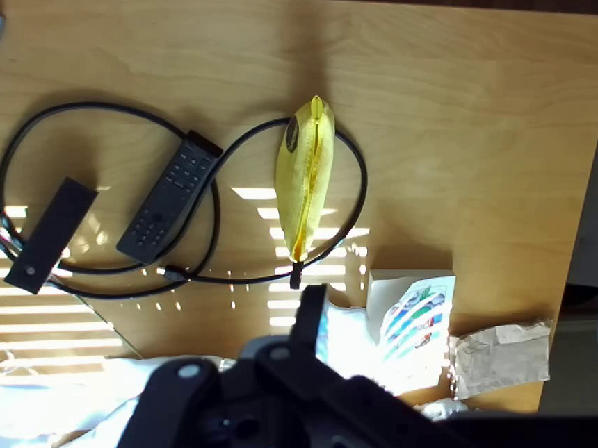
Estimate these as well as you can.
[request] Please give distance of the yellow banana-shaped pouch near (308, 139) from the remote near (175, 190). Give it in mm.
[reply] 178mm
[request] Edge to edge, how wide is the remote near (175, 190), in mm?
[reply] 44mm
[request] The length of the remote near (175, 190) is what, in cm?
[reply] 18.1cm
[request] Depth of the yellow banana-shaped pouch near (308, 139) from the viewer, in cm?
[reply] 58.7cm
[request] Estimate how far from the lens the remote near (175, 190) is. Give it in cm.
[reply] 62.2cm
